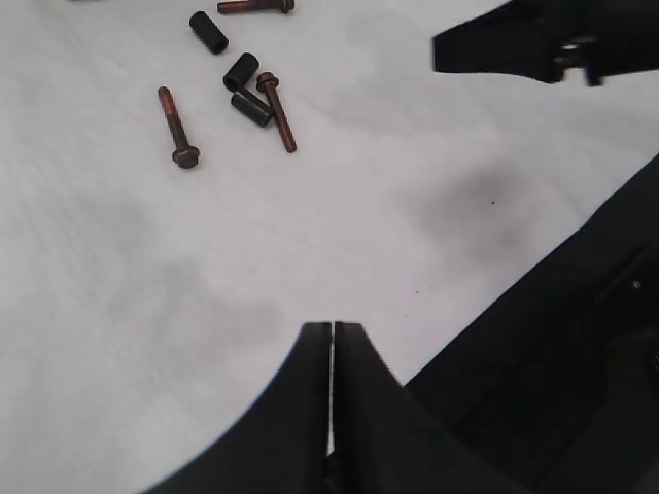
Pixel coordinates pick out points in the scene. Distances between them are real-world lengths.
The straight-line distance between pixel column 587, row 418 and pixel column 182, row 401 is 314 millimetres.
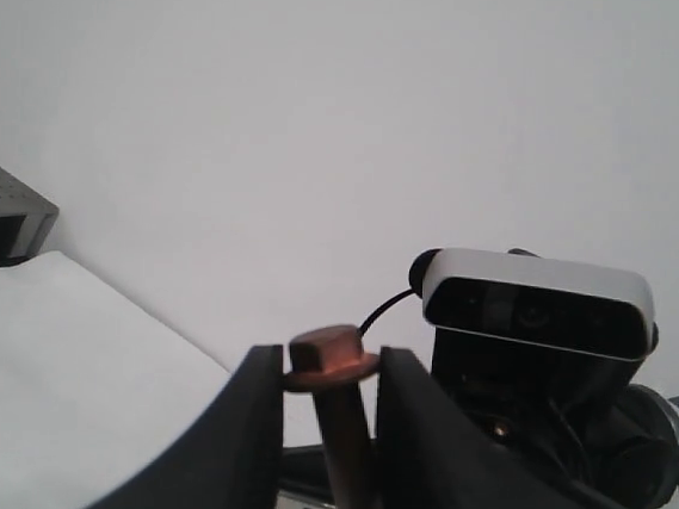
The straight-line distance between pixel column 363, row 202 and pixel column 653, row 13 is 379 millimetres.
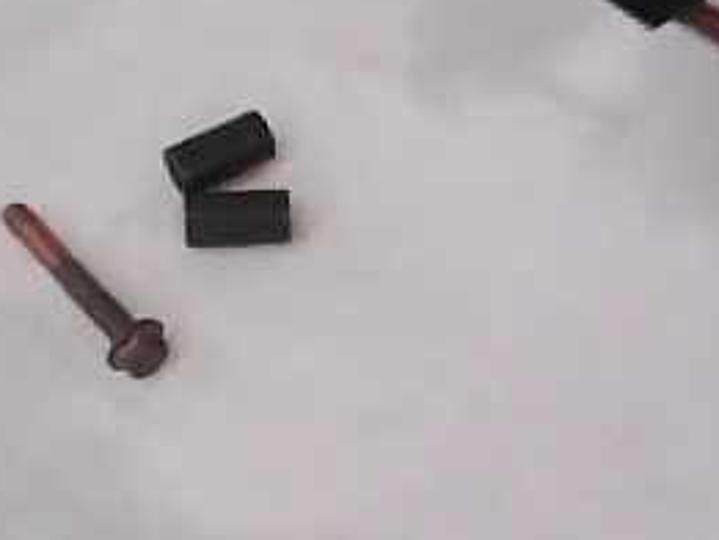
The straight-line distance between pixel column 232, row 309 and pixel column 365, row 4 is 132 millimetres.
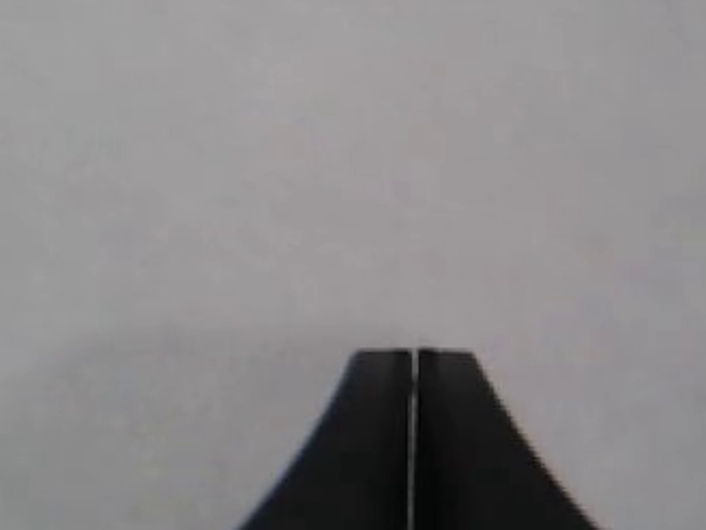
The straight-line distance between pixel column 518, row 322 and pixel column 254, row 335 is 54 millimetres.
